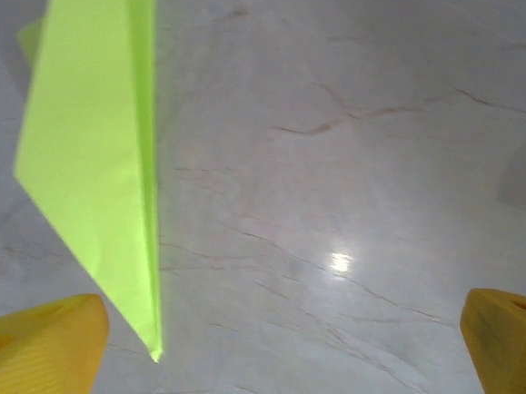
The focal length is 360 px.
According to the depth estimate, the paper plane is 6.2 in from the camera.
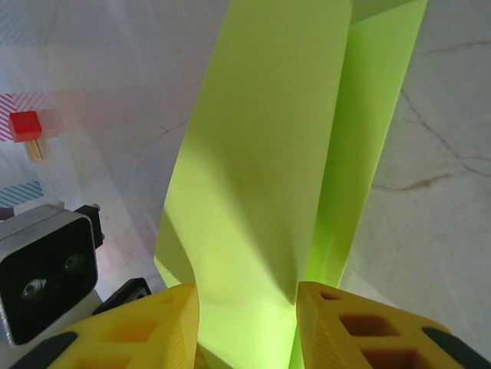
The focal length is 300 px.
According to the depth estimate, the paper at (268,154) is 3.2 in from the camera.
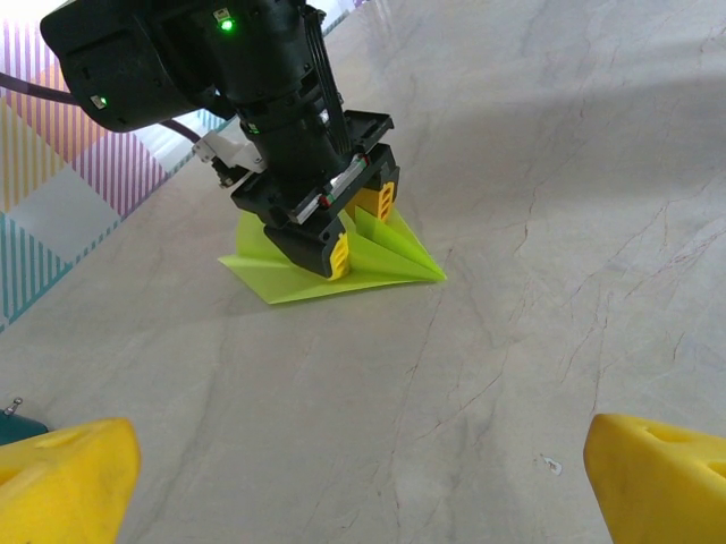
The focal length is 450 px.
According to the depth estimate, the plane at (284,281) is 14.3 in from the camera.
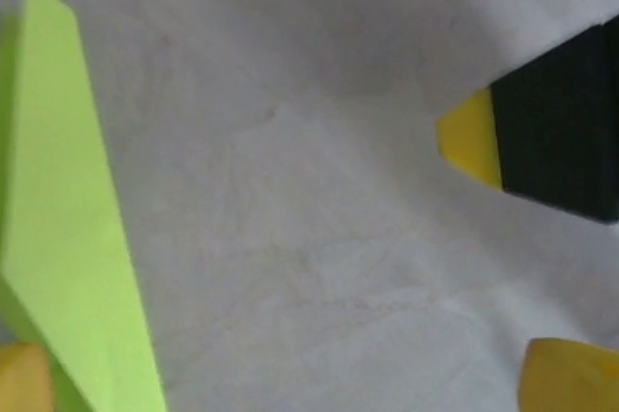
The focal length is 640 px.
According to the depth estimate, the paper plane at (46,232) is 7.5 in from the camera.
